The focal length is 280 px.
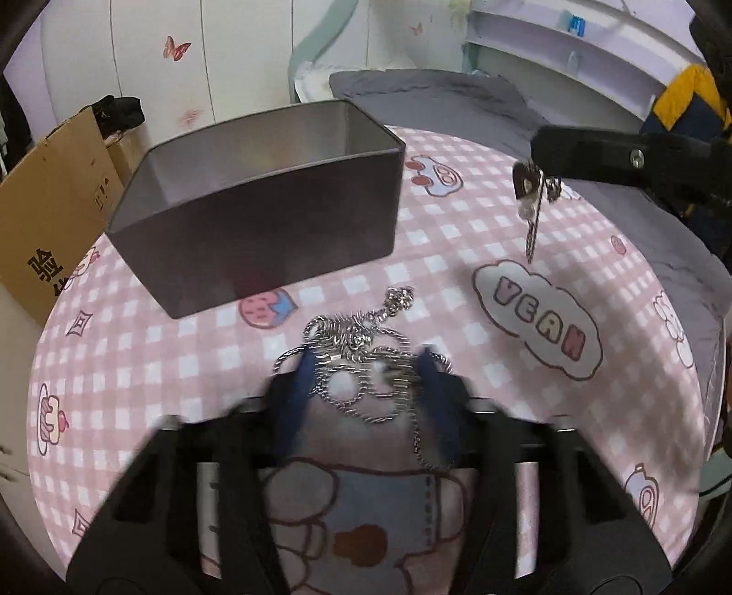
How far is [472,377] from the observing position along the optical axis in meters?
0.120

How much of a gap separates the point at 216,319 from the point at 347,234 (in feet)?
0.270

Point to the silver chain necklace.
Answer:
[362, 348]

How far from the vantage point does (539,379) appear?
118 millimetres

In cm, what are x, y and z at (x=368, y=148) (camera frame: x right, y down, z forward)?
(0.0, -7.9, 15.4)

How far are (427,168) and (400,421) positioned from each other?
0.672ft

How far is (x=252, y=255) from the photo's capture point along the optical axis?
0.125 meters

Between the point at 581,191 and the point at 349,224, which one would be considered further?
the point at 581,191

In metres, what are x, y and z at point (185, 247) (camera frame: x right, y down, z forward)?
(-0.080, -0.015, 0.105)

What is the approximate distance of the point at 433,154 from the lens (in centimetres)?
25.2

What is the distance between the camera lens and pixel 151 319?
0.425ft

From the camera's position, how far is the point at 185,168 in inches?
6.04

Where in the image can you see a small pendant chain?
(533, 202)

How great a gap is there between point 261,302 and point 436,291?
0.308ft

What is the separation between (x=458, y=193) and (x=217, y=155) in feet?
0.597

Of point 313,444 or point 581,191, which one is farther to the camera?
point 581,191

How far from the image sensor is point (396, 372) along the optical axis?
4.79 inches

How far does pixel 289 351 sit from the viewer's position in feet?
0.412

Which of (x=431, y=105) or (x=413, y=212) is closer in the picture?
(x=413, y=212)
